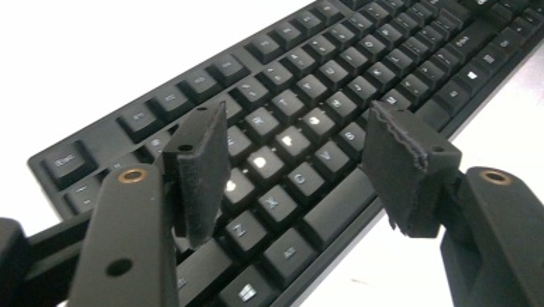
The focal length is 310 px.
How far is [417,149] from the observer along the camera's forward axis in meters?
0.082

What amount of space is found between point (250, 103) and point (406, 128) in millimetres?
93

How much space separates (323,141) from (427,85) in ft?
0.272

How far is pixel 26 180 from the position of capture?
0.154m

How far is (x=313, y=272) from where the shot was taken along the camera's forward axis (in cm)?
13.3

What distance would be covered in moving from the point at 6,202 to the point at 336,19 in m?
0.218

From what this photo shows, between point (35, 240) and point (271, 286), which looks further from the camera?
point (271, 286)

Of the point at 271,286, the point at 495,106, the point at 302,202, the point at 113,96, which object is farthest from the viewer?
the point at 495,106

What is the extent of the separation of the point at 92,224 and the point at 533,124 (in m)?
0.254

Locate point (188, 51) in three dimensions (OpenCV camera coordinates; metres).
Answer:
(-0.057, -0.069, 0.206)

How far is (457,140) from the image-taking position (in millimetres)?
189

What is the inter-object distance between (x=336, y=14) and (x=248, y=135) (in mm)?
113

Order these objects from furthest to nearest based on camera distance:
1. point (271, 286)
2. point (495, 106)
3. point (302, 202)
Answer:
point (495, 106), point (302, 202), point (271, 286)

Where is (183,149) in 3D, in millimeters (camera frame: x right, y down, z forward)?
(-24, -1, 84)

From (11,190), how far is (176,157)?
128mm

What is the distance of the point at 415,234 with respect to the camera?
3.45 inches

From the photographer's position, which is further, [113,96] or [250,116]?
[113,96]

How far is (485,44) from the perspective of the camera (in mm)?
213

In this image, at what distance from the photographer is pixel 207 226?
0.291 feet

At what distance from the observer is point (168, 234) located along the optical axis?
65 millimetres

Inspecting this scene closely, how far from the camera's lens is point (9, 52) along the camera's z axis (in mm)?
192

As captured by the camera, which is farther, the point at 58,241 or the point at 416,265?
the point at 416,265

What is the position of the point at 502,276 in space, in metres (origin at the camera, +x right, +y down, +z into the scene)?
(0.042, 0.022, 0.054)
